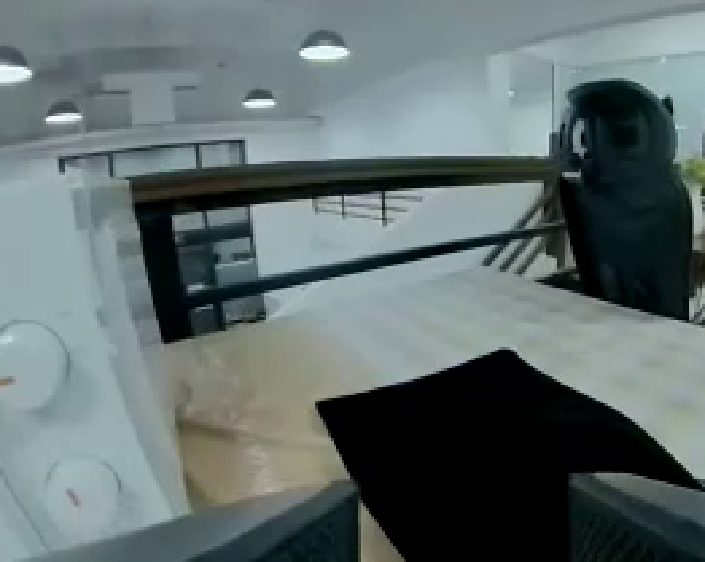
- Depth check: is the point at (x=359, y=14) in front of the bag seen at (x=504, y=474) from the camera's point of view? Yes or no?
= no
